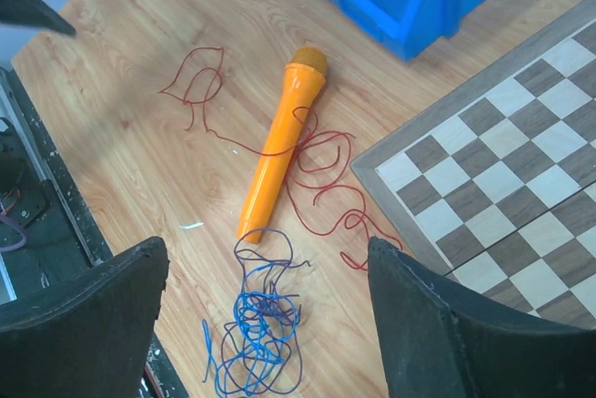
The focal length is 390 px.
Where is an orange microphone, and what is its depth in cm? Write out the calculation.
Location: (305, 69)
Edges: (258, 227), (313, 47)
Size in the image = √((313 - 258)² + (227 - 47)²) = 188 px
True size ≈ 21.3 cm
Distance from the camera = focal length × true size / size in the image = 390 × 21.3 / 188 = 44.2 cm
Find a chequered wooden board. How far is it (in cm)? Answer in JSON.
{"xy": [527, 186], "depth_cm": 34.0}
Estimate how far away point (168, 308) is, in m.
0.461
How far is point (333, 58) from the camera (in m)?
0.481
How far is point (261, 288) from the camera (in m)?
0.427
